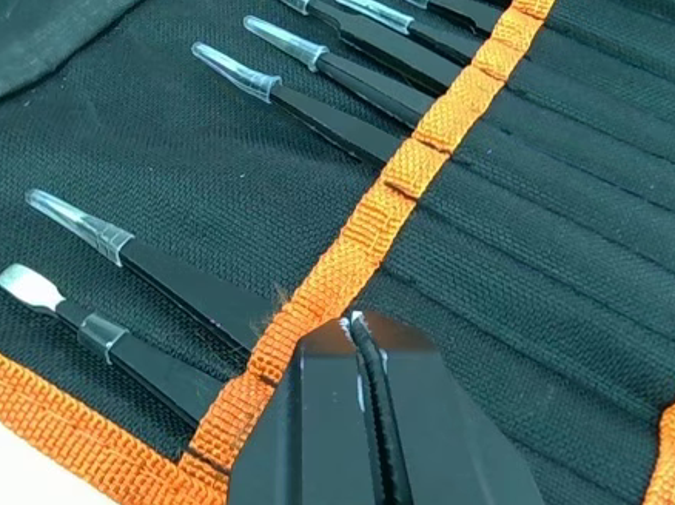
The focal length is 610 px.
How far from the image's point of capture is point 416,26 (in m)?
0.165

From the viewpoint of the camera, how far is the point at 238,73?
0.151 meters

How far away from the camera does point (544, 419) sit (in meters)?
0.107

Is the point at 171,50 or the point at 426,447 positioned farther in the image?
the point at 171,50

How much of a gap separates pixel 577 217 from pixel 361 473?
9.2 cm

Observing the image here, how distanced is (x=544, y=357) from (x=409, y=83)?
78 millimetres

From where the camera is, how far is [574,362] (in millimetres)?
117

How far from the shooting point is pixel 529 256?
125 millimetres

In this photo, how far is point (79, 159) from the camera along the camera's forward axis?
127 millimetres

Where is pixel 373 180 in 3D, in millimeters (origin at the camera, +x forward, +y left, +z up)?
(136, -8, 16)

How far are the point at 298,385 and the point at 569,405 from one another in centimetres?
6.2

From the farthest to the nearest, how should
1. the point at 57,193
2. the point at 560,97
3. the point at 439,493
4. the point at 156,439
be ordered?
the point at 560,97
the point at 57,193
the point at 156,439
the point at 439,493

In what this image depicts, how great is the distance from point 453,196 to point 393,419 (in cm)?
7.4

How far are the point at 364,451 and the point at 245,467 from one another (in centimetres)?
1.3

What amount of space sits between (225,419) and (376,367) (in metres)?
0.035

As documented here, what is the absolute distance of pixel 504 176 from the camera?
0.137 m

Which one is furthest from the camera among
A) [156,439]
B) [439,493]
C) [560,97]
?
[560,97]

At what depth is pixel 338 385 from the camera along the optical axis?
70 mm

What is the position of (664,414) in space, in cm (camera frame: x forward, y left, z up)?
(11.2, -6.0, -3.0)

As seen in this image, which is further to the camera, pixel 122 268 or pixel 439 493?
pixel 122 268

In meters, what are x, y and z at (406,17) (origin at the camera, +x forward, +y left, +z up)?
(0.165, -0.018, 0.062)

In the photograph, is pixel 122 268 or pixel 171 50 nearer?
pixel 122 268

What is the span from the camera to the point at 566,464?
0.103 meters
